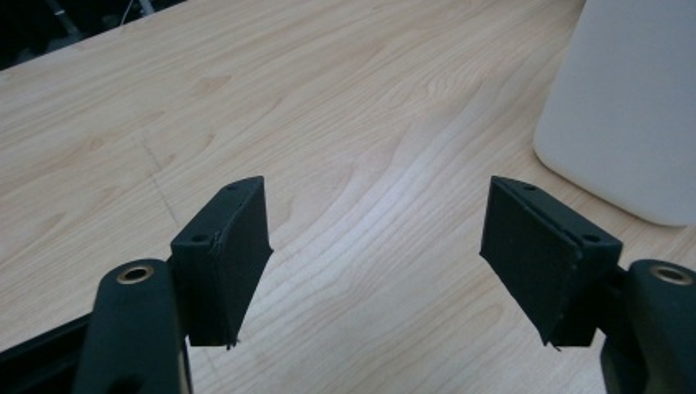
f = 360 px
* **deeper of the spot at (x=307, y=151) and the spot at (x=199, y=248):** the spot at (x=307, y=151)
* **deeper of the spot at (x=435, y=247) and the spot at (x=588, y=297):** the spot at (x=435, y=247)
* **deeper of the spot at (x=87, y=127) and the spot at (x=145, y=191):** the spot at (x=87, y=127)
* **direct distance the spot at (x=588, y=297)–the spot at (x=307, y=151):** 213 mm
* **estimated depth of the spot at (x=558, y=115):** 215 mm
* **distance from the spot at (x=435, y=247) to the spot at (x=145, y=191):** 203 mm
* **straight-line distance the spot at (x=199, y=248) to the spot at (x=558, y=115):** 222 mm
